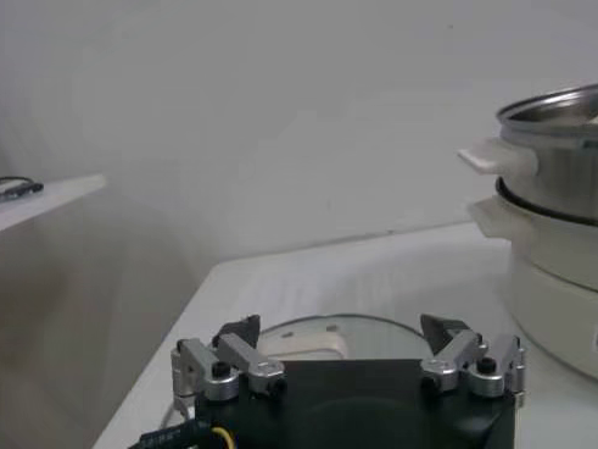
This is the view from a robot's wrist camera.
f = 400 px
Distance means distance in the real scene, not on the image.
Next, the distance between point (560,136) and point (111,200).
roughly 0.716 m
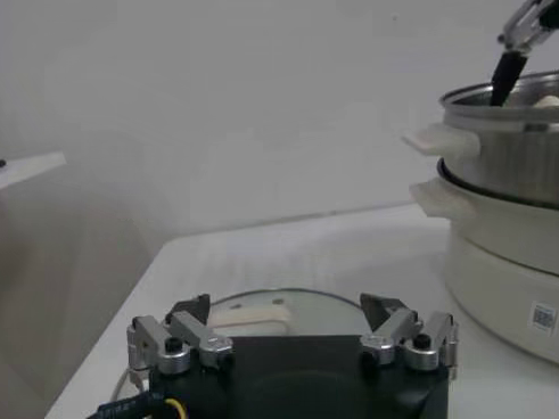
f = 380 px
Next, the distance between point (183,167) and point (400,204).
roughly 0.417 m
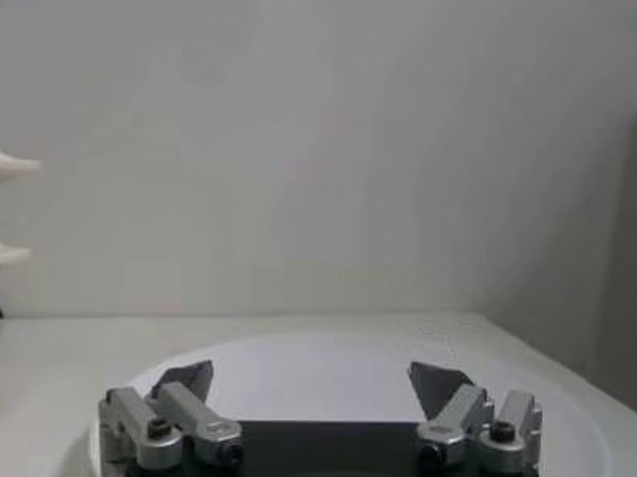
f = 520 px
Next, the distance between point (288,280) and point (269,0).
roughly 0.348 m
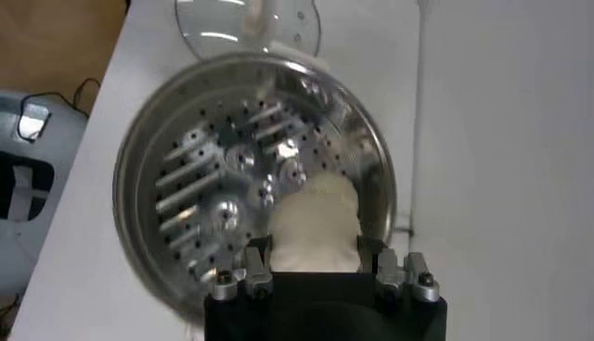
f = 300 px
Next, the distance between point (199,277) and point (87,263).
roughly 0.217 m
